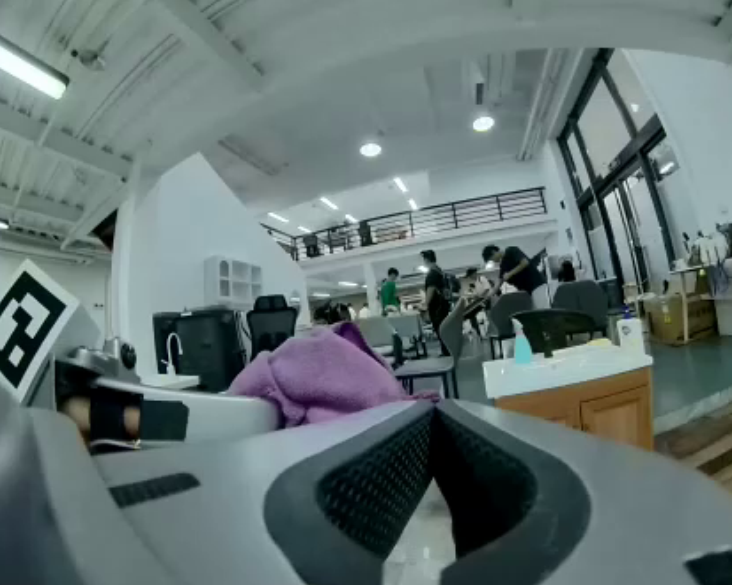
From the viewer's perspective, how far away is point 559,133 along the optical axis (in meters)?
4.340

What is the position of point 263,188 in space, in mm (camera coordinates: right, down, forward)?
(-2589, -2461, 6385)

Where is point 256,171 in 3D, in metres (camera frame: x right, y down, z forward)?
(-2.567, -2.646, 5.769)

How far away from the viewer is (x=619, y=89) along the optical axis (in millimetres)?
2132

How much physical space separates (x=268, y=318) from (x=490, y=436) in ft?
9.855

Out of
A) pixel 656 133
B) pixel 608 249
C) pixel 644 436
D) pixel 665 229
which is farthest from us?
pixel 608 249

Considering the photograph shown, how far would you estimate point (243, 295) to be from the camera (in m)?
4.267

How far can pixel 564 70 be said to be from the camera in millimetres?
2849

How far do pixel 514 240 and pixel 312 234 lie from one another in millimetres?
5100

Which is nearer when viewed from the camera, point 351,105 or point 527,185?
point 351,105

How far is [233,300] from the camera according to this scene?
403.4cm

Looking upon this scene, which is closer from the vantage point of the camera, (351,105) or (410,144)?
(351,105)

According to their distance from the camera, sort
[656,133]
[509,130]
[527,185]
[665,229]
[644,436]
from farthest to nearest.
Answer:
[527,185]
[509,130]
[665,229]
[656,133]
[644,436]

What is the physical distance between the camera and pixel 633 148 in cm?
221.8

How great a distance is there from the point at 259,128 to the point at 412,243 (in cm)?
405.8

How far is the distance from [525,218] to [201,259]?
20.938ft

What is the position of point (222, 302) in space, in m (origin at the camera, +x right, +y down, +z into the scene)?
(-2.048, 0.152, 3.810)

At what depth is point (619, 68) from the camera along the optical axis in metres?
1.945

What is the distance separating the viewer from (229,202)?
4.417m

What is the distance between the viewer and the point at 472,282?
15.661 ft

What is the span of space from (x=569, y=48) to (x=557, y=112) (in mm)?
1426

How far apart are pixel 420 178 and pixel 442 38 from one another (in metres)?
5.216

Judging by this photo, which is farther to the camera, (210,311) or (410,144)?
(410,144)
